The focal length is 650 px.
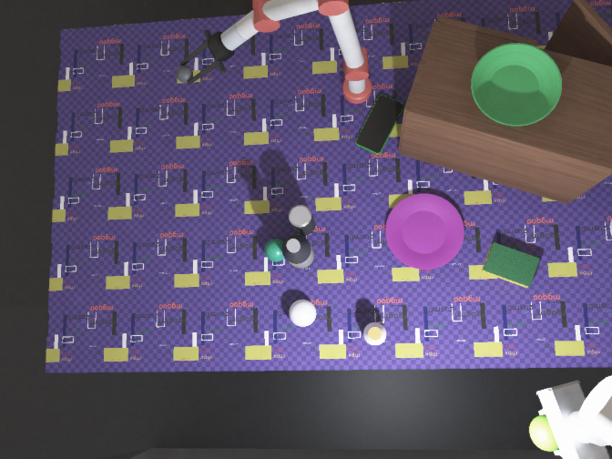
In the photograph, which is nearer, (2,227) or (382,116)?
(382,116)

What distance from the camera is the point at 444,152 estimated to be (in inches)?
59.60

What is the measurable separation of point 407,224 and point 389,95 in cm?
34.0

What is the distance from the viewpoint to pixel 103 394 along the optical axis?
8.192 feet

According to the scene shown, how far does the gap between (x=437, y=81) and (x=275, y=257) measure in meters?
0.562

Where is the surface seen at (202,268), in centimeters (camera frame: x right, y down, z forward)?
(-26.3, 9.9, 164.8)

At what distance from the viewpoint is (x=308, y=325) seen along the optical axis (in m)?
1.598

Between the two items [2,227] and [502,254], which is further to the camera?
[2,227]

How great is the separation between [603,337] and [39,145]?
2.237 metres

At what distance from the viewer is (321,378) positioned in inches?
95.60

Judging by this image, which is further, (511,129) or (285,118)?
(285,118)

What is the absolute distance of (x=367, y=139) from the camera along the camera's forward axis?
1653mm

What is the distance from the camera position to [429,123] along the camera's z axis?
4.468 feet

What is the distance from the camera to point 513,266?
5.058ft

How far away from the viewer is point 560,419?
106.7 centimetres

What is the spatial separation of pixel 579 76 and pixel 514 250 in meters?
0.428

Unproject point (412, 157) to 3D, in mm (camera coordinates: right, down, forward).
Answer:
(265, -181, 1635)
